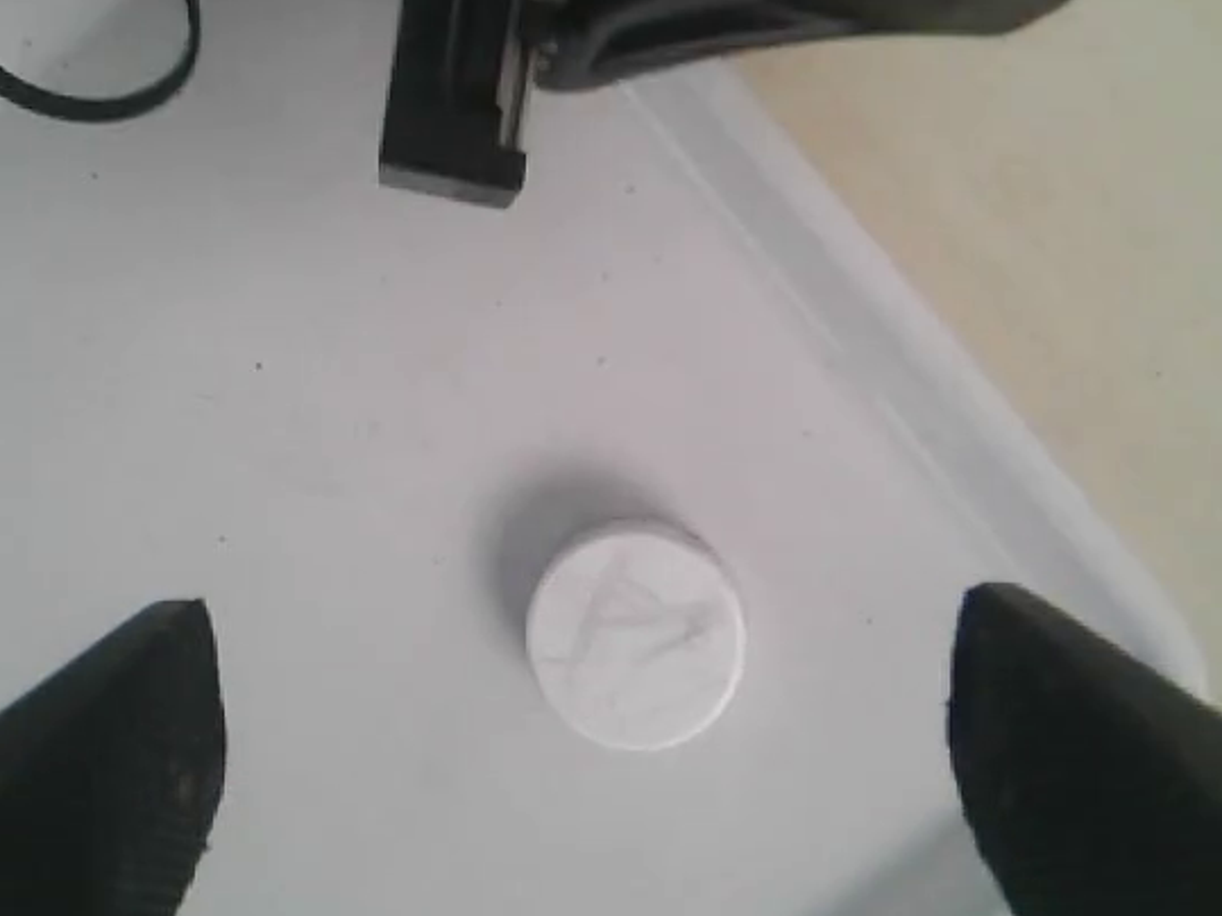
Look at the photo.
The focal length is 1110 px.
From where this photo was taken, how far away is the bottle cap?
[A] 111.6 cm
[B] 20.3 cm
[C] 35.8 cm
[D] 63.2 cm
[B] 20.3 cm
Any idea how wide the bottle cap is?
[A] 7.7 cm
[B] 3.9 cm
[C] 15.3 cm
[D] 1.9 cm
[B] 3.9 cm
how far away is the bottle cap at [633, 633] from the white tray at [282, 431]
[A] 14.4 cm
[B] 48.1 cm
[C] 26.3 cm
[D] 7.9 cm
[D] 7.9 cm
